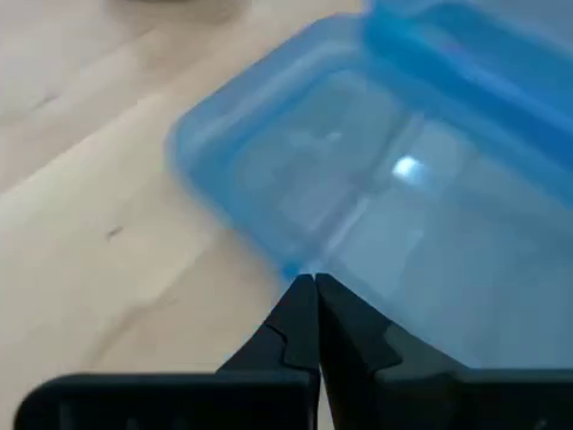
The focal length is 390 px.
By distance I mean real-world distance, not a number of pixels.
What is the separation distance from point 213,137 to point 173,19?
0.12 metres

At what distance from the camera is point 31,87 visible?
0.736ft

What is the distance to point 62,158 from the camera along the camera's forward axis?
0.649ft

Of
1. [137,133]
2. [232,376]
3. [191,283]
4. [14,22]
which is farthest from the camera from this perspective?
[14,22]

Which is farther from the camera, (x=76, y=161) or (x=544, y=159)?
(x=544, y=159)

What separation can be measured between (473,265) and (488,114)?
0.351ft

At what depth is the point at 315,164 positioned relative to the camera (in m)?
0.21

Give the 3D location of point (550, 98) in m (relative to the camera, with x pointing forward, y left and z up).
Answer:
(0.253, -0.170, 0.075)

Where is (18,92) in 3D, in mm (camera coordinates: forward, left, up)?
(221, 158, 72)

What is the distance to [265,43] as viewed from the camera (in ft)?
0.87

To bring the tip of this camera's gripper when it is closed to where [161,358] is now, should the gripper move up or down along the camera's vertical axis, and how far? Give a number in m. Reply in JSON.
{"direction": "down", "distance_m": 0.036}

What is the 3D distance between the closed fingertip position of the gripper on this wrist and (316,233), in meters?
0.08

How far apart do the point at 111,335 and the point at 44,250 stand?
5.3 centimetres

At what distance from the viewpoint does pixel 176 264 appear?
0.560 feet

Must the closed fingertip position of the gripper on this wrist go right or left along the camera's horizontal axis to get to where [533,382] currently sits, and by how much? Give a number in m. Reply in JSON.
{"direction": "right", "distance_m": 0.016}

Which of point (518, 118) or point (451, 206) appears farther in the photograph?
point (518, 118)

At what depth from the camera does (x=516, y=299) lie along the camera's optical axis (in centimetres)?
17.5

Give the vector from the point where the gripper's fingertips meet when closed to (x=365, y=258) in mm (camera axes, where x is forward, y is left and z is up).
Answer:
(70, -30, 0)

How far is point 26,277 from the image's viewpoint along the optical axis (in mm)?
162

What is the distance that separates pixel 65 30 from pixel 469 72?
26.7 cm

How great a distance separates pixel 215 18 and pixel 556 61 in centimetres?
24.2

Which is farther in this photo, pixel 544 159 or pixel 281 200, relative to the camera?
pixel 544 159

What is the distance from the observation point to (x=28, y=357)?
145 millimetres

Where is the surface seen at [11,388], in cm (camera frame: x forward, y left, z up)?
(13.8, 10.2, -6.5)

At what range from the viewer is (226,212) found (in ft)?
0.61

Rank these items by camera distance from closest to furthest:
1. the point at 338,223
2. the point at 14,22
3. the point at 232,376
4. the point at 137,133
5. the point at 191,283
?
1. the point at 232,376
2. the point at 191,283
3. the point at 338,223
4. the point at 137,133
5. the point at 14,22

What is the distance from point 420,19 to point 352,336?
28.9cm
